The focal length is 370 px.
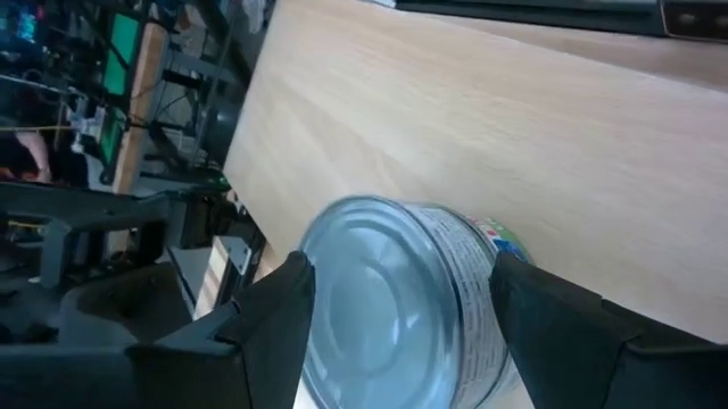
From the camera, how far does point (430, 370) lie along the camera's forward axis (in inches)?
4.18

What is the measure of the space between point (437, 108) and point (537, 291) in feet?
0.449

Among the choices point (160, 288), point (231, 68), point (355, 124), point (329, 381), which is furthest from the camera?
point (231, 68)

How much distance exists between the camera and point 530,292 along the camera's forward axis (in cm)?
8.1

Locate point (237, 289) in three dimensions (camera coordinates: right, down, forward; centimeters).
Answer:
(-22.8, 14.2, 64.5)

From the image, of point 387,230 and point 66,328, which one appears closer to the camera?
point 387,230

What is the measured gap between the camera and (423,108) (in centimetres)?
20.3

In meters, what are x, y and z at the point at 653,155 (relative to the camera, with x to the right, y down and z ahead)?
(0.099, -0.019, 0.126)

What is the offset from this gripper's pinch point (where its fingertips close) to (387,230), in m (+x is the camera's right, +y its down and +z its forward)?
(-0.004, -0.012, 0.009)

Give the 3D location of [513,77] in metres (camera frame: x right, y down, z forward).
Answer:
(0.067, -0.060, 0.167)

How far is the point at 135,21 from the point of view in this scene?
5.203 feet

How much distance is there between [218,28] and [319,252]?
0.403 metres

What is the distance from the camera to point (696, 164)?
0.117 m

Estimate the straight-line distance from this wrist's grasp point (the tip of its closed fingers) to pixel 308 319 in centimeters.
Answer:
3.1

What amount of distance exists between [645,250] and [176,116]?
2.700 meters

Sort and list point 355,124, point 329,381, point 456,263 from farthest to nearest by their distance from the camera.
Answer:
point 355,124
point 329,381
point 456,263

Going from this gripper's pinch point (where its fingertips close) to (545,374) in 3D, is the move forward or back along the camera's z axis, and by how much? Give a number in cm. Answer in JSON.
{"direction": "back", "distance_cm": 3.2}

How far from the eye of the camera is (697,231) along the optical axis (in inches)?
4.51

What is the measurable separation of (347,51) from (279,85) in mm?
91

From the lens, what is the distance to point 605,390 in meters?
0.061

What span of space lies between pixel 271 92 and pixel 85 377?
326 millimetres

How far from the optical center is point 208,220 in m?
0.557

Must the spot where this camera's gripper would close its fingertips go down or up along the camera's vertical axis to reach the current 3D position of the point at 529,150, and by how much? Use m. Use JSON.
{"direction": "up", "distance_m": 0.044}

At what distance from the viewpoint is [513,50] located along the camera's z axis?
16.9cm

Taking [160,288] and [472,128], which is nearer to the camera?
[472,128]

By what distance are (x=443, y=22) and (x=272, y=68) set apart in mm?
188

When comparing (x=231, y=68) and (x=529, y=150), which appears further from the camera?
(x=231, y=68)
